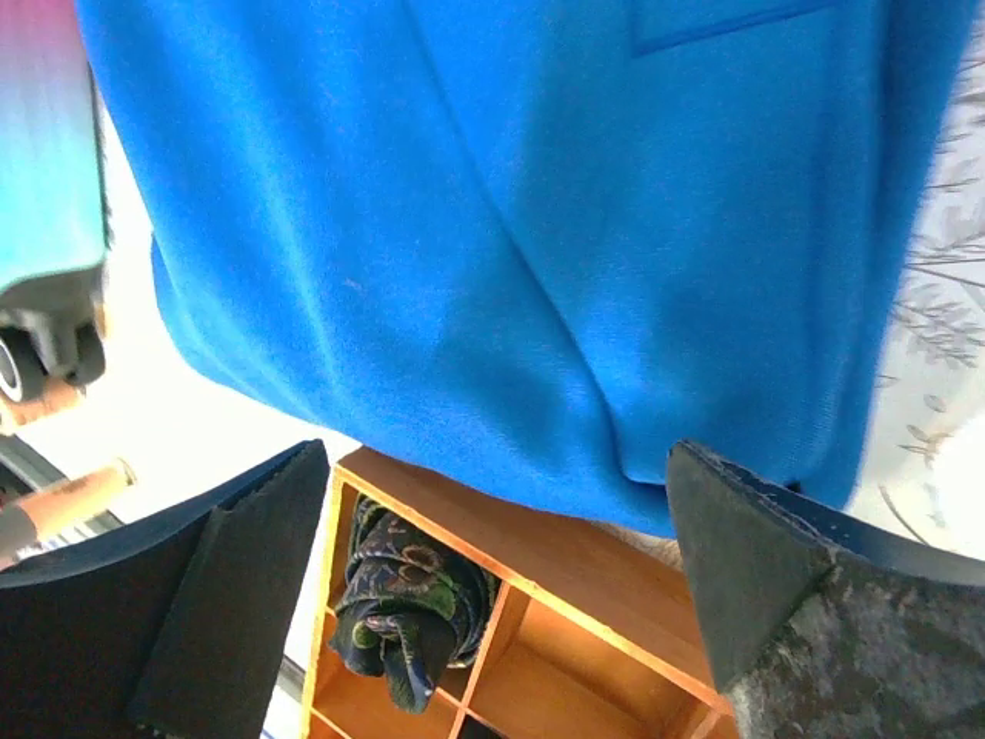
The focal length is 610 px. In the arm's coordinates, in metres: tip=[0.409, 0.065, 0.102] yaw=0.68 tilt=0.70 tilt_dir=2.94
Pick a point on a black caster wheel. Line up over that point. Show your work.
Black caster wheel: pixel (22, 373)
Going straight down, the gripper lands at: (547, 407)
Error right in the image ≈ -0.376 m
Error up in the image ≈ -0.059 m (as if seen from straight overhead; perspective puts the point's pixel above the landing spot)
Image right, in the arm's axes = (cos(yaw), sin(yaw)) = (cos(0.68), sin(0.68)) = (0.778, 0.629)
Image up, in the arm's axes = (-sin(yaw), cos(yaw)) = (-0.629, 0.778)
Move = error right × image right + error up × image up = -0.376 × (0.778, 0.629) + (-0.059) × (-0.629, 0.778) = (-0.255, -0.282) m
New position = tip + move = (0.409, 0.065) + (-0.255, -0.282) = (0.154, -0.217) m
Distance to move = √((-0.255)² + (-0.282)²) = 0.380 m
Lined up before moving (within 0.02 m)? 0.380 ≥ 0.02, so no
